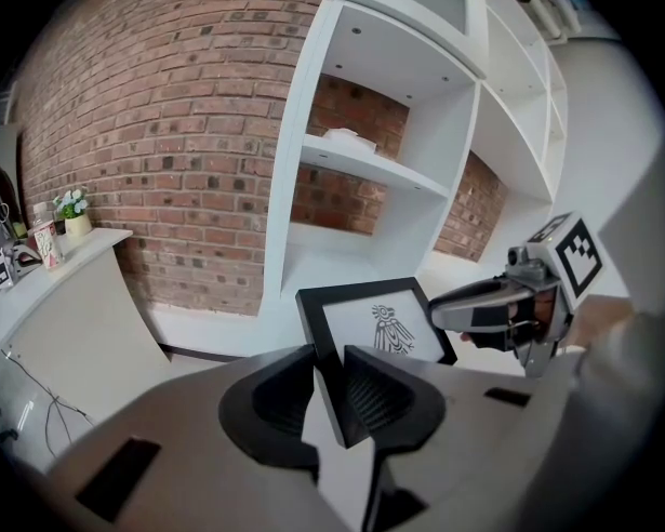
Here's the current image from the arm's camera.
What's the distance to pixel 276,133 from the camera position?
about 37.8 centimeters
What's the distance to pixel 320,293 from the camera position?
about 12.7 centimeters
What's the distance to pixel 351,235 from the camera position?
about 50.5 centimeters
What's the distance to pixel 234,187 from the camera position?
about 42.7 centimeters
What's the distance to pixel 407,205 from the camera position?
about 35.4 centimeters
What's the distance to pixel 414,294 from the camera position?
about 15.7 centimeters
